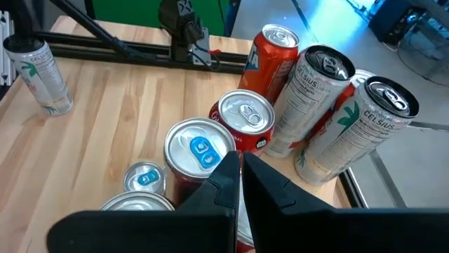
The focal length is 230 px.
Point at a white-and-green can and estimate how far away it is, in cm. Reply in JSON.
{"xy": [27, 49], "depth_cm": 35.9}
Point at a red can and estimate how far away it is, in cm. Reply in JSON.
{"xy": [242, 109], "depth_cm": 21.4}
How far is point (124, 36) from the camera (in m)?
0.67
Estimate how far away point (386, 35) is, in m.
2.83
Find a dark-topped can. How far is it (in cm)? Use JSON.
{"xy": [321, 76], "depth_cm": 21.9}
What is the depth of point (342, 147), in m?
0.25
